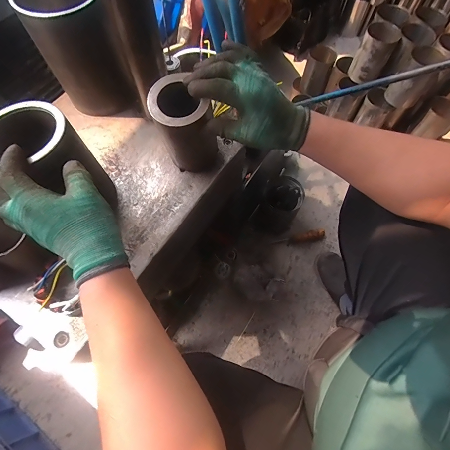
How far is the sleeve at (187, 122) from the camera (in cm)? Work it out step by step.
Edge pixels: (164, 76), (209, 168)
Physical span ≈ 16.4 cm
Apparent span = sqrt((209 - 164)^2 + (168 - 76)^2) = 102 px
Focal length ≈ 280 px
Distance = focal length * physical span / apparent span = 280 * 16.4 / 102 = 45.0 cm
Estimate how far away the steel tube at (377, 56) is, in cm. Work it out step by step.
Edge pixels: (390, 23), (355, 82)
Physical span ≈ 20.2 cm
Apparent span = sqrt((390 - 355)^2 + (82 - 23)^2) = 69 px
Distance = focal length * physical span / apparent span = 280 * 20.2 / 69 = 82.0 cm
